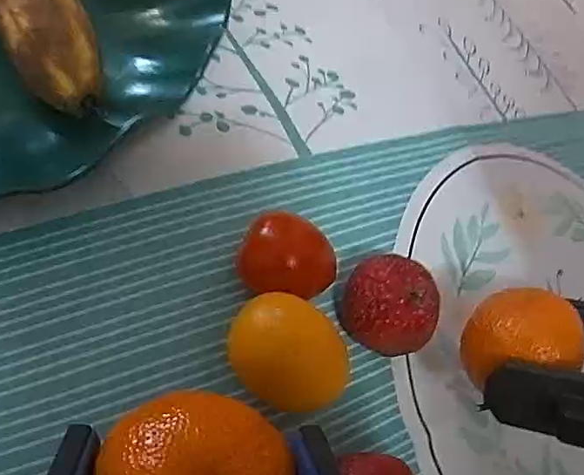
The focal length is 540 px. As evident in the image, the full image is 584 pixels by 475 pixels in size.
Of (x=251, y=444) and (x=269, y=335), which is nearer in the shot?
(x=251, y=444)

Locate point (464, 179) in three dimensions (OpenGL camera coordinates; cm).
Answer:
(7.8, 2.7, -23.3)

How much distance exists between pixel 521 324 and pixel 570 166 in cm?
17.4

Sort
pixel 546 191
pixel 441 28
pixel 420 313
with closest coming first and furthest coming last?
pixel 420 313, pixel 546 191, pixel 441 28

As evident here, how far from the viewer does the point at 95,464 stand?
0.316ft

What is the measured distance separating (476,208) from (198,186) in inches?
4.81

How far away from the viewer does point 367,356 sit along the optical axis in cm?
17.9

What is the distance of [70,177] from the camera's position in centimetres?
14.4

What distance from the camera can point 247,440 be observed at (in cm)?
10.1

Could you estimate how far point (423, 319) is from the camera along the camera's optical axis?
16.3 centimetres

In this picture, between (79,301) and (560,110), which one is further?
(560,110)

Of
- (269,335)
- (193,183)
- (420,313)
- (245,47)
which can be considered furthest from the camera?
(245,47)

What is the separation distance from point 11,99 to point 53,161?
0.04 metres

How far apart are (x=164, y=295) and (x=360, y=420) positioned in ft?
0.25

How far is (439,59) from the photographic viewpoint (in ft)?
0.88

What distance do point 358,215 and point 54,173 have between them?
0.11m

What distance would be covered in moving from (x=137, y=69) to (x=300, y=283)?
0.321ft

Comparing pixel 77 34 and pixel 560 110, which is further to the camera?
pixel 560 110

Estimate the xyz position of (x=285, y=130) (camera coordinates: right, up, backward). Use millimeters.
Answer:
(-2, 42, -209)

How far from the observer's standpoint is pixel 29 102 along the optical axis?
169mm

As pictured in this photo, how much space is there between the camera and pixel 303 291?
161mm

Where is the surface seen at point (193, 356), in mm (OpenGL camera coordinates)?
(-30, -36, -159)

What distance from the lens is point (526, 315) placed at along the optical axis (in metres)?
0.14
